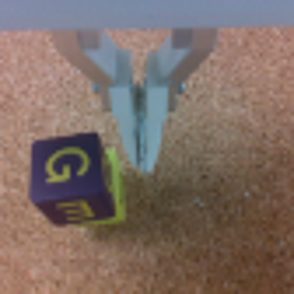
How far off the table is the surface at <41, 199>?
Its height is 6.8cm.
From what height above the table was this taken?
It's 22.1cm up.
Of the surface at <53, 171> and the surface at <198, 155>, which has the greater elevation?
The surface at <53, 171> is higher.
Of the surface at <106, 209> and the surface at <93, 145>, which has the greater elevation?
The surface at <93, 145> is higher.
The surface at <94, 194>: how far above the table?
Its height is 6.7cm.
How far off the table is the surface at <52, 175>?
Its height is 6.8cm.
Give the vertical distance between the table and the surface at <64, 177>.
It's 6.8cm up.
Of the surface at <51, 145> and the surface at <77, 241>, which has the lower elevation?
The surface at <77, 241> is lower.
